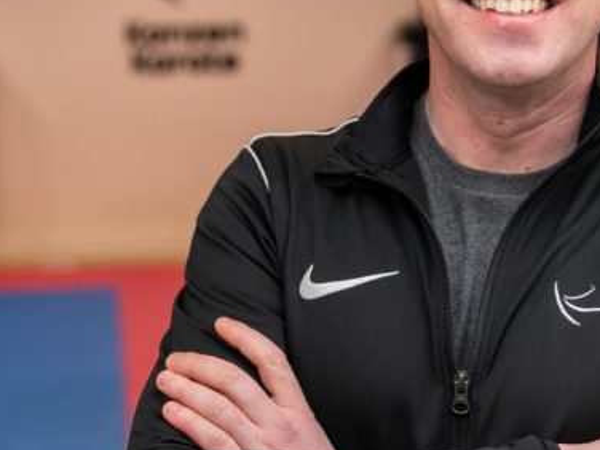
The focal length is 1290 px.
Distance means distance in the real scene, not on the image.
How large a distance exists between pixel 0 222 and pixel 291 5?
3030 mm

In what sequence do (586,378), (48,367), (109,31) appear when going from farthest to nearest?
(109,31) → (48,367) → (586,378)

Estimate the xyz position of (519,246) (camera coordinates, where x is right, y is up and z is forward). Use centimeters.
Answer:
(26, -3, 152)

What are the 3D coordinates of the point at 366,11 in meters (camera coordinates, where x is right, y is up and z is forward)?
(0.56, 1.81, 10.88)

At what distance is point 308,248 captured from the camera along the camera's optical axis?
62.0 inches

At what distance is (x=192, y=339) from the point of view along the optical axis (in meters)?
1.57

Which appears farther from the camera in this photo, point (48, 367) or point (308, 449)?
point (48, 367)

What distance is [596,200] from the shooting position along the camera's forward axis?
1.54m

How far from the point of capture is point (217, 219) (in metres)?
1.62

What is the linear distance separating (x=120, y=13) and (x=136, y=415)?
9365mm

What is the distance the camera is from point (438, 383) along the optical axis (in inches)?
59.0

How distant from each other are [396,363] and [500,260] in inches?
6.7

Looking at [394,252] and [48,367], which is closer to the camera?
[394,252]

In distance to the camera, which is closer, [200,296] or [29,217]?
[200,296]

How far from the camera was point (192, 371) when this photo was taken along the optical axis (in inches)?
59.8

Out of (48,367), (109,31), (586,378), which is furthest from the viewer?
(109,31)

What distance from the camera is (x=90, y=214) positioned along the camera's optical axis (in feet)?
35.8

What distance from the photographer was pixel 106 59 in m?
10.7

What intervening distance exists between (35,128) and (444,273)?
9561 millimetres

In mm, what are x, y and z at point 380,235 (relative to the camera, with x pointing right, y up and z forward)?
(98, -12, 1567)

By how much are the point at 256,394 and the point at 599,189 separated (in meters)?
0.48

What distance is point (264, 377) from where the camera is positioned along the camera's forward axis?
4.96ft

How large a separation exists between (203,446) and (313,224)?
0.30 m
